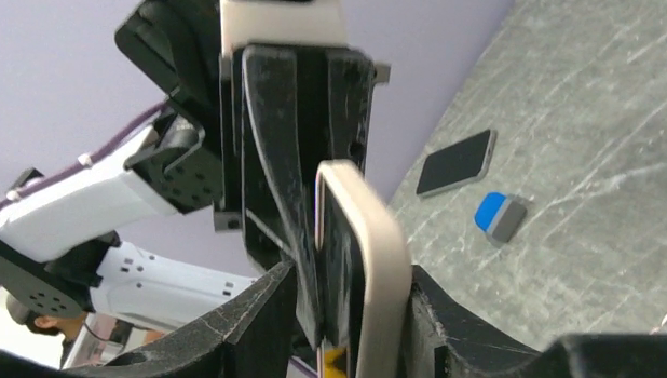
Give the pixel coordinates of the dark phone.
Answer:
[339, 250]

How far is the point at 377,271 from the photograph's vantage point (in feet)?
0.371

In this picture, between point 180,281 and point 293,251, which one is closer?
point 293,251

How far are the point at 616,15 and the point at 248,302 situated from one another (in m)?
0.521

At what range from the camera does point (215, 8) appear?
270mm

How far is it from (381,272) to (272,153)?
0.100 m

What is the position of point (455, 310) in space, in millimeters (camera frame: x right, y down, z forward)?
(26, 26, 98)

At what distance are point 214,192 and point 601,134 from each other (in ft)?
1.128

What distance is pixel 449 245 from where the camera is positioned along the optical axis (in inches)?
22.15

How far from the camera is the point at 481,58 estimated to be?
0.717 meters

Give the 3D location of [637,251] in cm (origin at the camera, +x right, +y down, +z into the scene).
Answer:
(22.5, 4.6, 32.8)

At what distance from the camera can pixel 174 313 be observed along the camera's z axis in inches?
19.36

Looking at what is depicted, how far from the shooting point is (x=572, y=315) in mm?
354

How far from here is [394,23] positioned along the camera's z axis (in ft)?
2.351

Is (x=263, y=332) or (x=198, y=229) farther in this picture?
(x=198, y=229)

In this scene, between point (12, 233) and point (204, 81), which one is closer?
point (204, 81)

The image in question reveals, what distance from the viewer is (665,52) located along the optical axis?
39.0 cm

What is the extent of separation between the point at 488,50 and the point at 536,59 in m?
0.149
